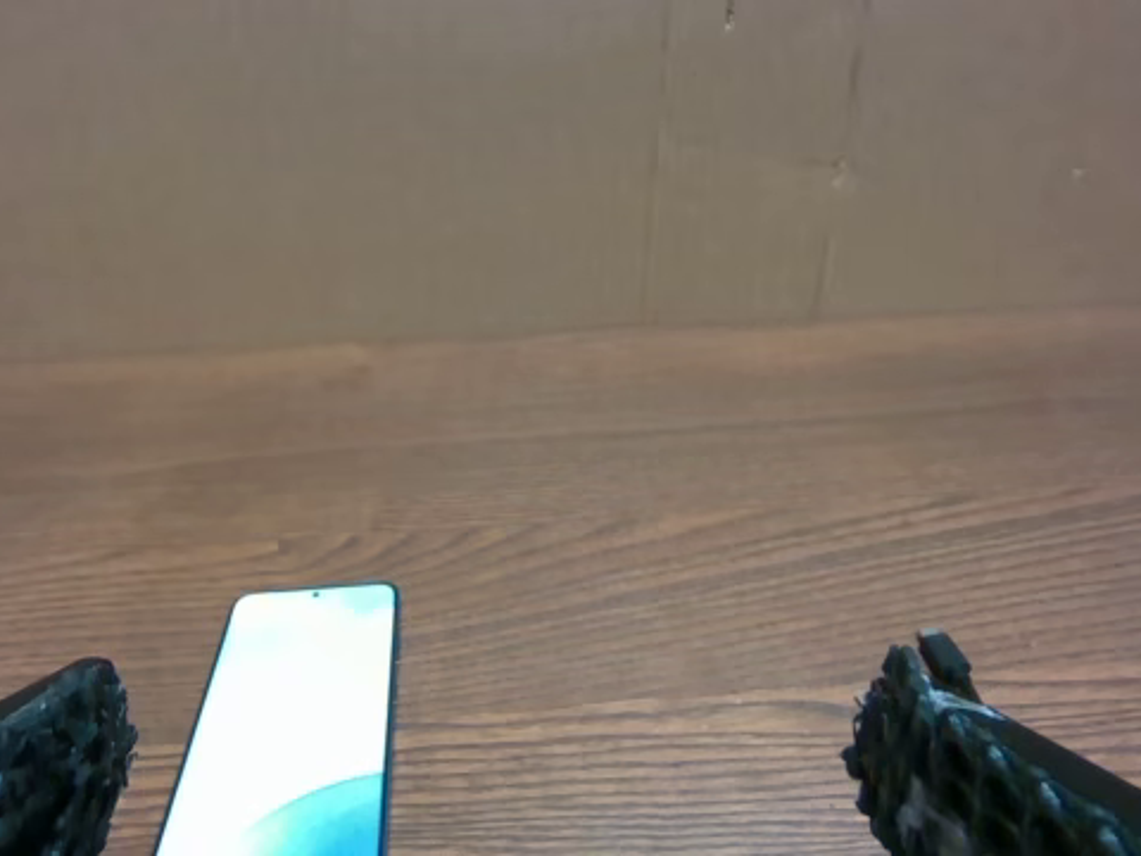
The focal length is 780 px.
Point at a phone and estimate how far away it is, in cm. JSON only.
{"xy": [281, 792], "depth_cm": 26.9}
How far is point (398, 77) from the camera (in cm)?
53.7
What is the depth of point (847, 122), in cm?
57.6
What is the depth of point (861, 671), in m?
0.317
